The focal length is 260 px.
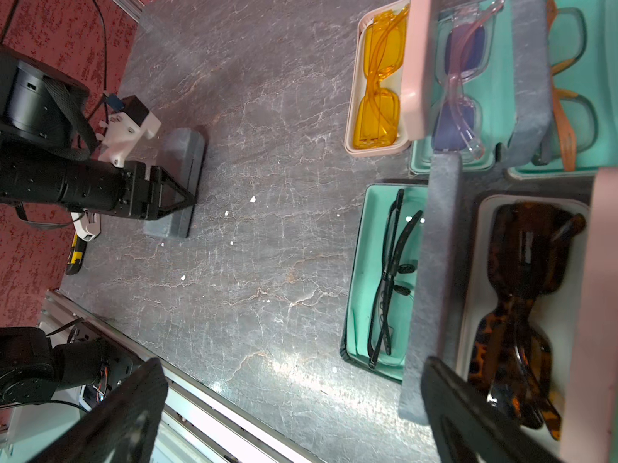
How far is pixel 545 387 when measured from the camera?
7.73 inches

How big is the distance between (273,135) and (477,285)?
11.25 inches

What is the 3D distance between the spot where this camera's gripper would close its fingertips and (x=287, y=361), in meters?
0.212

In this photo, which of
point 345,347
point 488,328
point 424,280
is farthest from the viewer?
point 345,347

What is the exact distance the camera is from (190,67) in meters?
0.490

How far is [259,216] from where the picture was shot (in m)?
0.344

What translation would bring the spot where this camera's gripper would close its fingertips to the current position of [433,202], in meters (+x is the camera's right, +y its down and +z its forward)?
(0.086, -0.067, 0.079)

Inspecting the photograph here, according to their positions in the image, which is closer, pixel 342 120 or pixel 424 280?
pixel 424 280

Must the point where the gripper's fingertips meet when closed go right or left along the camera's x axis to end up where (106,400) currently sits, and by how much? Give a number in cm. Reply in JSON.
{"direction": "left", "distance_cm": 5.0}

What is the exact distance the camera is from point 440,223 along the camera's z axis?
17.0 cm

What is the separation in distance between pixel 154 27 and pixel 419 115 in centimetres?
70.9

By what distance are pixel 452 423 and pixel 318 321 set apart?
208 millimetres

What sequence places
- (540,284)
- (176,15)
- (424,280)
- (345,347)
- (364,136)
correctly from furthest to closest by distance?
(176,15) → (364,136) → (345,347) → (540,284) → (424,280)

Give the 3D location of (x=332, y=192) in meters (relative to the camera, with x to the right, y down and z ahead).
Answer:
(0.026, -0.042, 0.304)

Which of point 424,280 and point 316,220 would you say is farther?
point 316,220

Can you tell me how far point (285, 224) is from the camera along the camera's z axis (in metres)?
0.323

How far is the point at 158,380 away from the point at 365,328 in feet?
0.677

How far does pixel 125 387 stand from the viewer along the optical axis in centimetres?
7.4

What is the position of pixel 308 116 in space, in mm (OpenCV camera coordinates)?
(-2, -141, 339)

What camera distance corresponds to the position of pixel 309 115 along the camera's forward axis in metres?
0.338

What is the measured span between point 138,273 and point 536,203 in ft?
1.743

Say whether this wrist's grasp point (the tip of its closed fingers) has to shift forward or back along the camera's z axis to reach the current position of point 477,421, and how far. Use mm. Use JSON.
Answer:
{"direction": "back", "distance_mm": 23}

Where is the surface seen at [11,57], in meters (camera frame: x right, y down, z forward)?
(-0.248, -0.135, 0.196)

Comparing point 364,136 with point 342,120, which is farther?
point 342,120

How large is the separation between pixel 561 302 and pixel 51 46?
946 mm

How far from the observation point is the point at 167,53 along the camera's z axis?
1.775ft

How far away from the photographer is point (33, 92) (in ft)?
0.684
